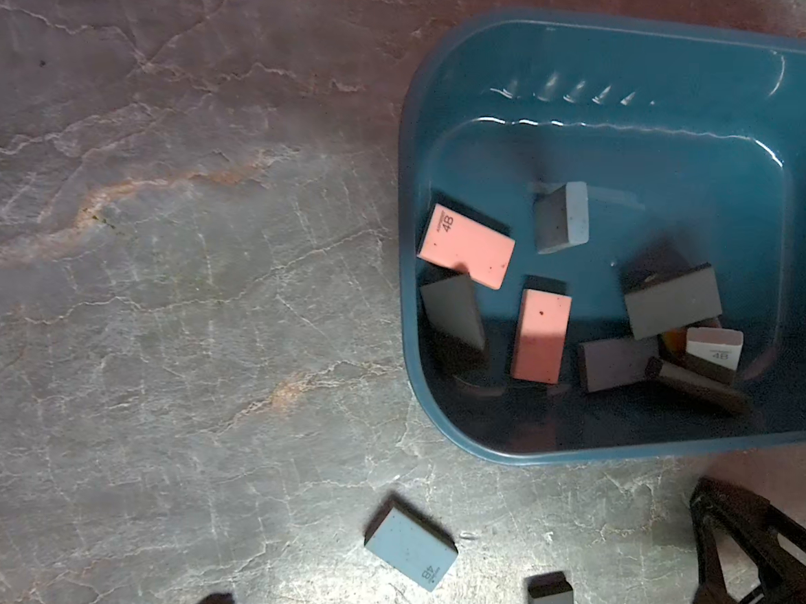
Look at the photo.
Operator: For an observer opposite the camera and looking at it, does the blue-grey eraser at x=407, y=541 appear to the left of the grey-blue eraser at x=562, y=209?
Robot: No
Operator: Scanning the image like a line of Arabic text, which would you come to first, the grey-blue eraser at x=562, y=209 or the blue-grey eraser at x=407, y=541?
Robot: The grey-blue eraser
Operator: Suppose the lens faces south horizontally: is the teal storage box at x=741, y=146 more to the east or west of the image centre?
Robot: West
